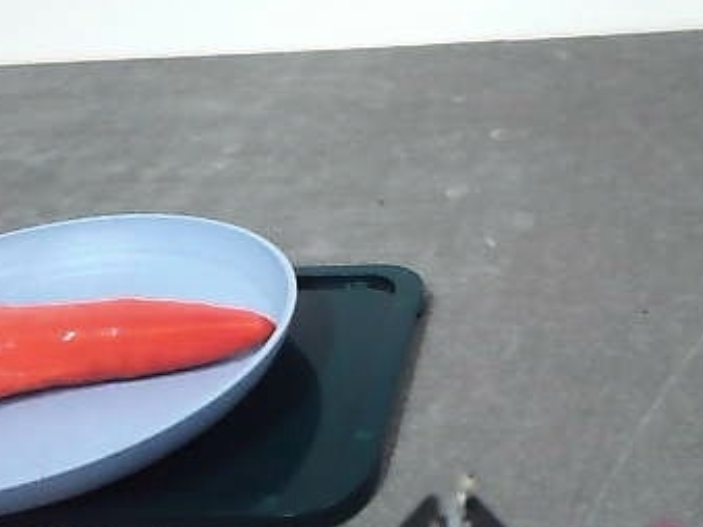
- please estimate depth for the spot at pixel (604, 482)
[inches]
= 11.8
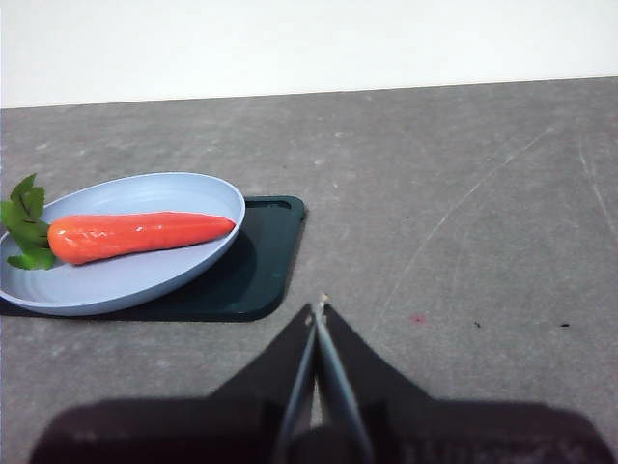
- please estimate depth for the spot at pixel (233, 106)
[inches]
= 28.3
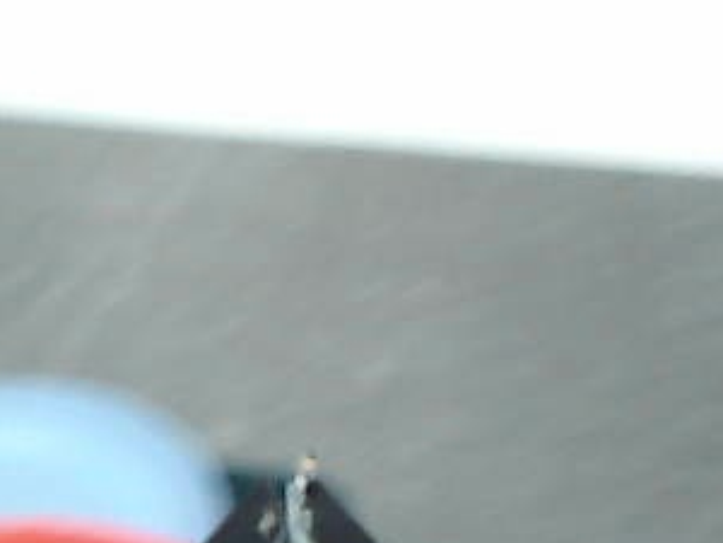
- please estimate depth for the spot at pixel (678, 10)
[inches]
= 28.8
